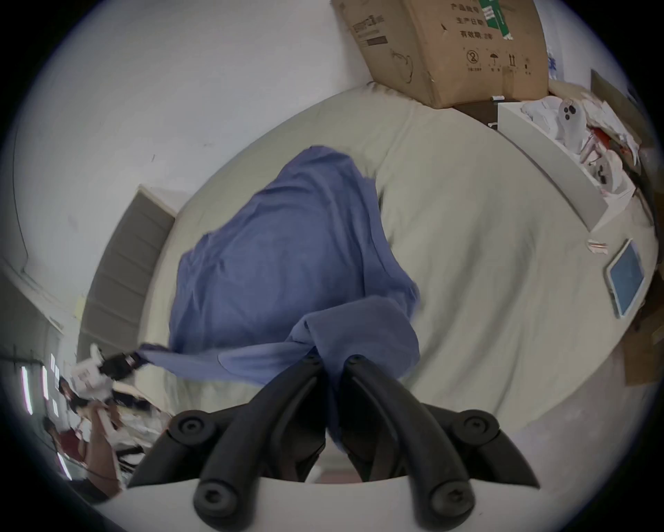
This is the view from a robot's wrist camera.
Input: Does the spot at (469, 406) lie farther from the camera than the spot at (261, 300)? Answer yes or no.
Output: No.
Input: Which is the closer of the two, the spot at (273, 199) or the spot at (493, 172)? Tell me briefly.
Output: The spot at (493, 172), by the look of it.
Input: Verify: the spot at (318, 161) has smaller depth from the camera than the spot at (370, 209). Answer yes or no.
Output: No.
Input: How far away from the viewer does the spot at (263, 249) sit? Tell me briefly.
Output: Approximately 33.6 cm.
Input: Can you measure the spot at (469, 406) to the spot at (370, 209)? Tell me briefly.
Output: roughly 26.8 cm
Input: Can you measure the spot at (263, 249) to the spot at (273, 199)? Tell me briefly.
Output: About 12.3 cm apart.
